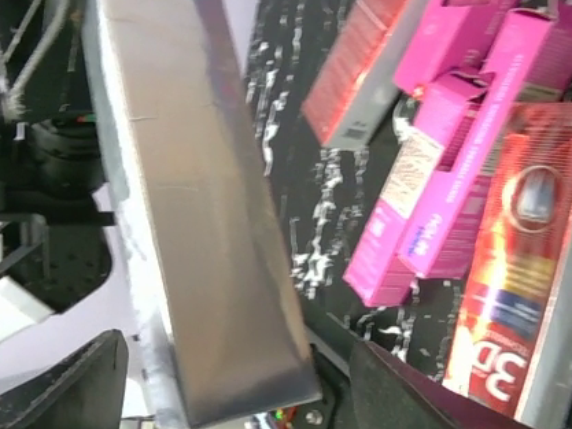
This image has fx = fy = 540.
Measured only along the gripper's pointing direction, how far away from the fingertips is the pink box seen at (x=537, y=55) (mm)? 187 mm
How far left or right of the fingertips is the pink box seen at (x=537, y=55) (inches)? right: 6.2 in
